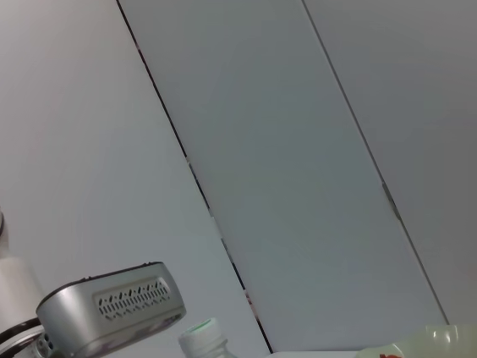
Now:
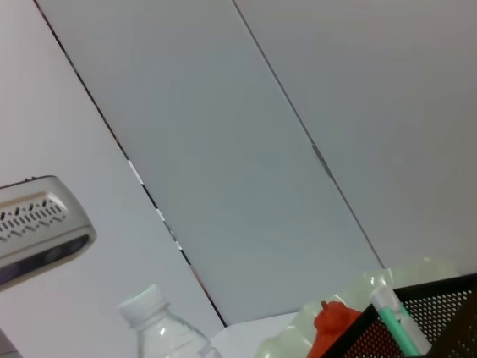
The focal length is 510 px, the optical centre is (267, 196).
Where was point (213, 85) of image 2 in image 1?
[286, 113]
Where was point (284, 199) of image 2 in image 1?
[346, 234]
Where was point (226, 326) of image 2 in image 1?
[272, 352]
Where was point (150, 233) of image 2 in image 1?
[207, 249]
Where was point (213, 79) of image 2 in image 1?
[287, 107]
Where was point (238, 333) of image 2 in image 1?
out of view
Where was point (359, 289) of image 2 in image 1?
[420, 343]
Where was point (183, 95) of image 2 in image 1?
[255, 119]
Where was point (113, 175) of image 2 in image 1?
[177, 189]
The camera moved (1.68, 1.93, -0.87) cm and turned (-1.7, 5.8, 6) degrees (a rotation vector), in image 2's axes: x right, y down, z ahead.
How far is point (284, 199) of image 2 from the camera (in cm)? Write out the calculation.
Match in image 1: (346, 234)
Lens distortion: small
Without the rotation = (346, 234) rotated by (1.7, -5.8, -6) degrees = (296, 213)
Shift in y = 213 - 199 = 14 px
Pixels from centre = 213 - 196 = 17 px
Depth = (focal length * move down - pixels from centre * move ahead) / shift = (510 * 1.93 - 17 * (-0.87)) / 14 = (984.3 - (-14.79)) / 14 = 999.09 / 14 = 71.4 cm
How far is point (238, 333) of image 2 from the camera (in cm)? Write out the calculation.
Match in image 1: out of view, so can't triangulate
Depth ≈ 86.6 cm
